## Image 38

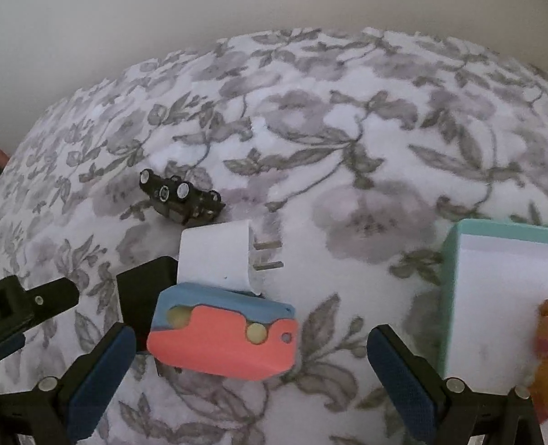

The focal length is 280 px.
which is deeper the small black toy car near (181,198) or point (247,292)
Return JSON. {"estimate": "small black toy car near (181,198)"}
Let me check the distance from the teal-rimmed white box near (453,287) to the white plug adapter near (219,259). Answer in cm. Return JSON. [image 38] {"estimate_cm": 11.8}
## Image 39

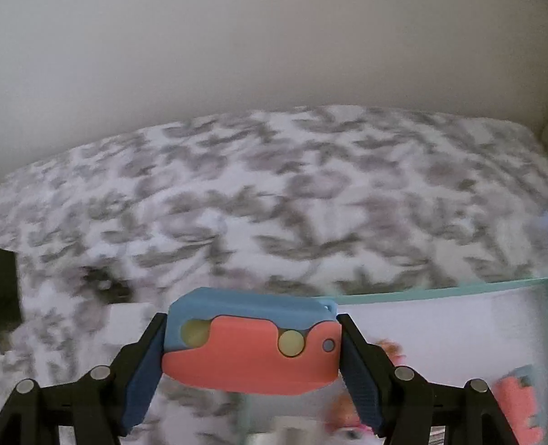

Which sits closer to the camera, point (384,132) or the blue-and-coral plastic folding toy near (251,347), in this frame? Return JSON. {"estimate": "blue-and-coral plastic folding toy near (251,347)"}
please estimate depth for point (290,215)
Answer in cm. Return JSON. {"estimate_cm": 27.4}
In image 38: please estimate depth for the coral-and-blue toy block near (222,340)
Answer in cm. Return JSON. {"estimate_cm": 11.6}
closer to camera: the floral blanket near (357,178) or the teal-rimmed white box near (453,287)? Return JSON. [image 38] {"estimate": "teal-rimmed white box"}
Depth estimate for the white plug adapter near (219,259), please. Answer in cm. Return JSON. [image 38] {"estimate_cm": 14.5}
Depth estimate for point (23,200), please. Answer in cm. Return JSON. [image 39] {"estimate_cm": 42.1}
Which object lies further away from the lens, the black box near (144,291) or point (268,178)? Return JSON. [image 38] {"estimate": "point (268,178)"}
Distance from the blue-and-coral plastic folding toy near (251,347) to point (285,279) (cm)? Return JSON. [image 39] {"estimate_cm": 15.1}
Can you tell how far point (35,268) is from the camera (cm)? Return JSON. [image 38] {"estimate_cm": 21.9}
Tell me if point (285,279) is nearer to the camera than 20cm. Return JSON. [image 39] {"estimate": false}
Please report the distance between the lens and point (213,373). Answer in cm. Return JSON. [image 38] {"estimate_cm": 11.4}
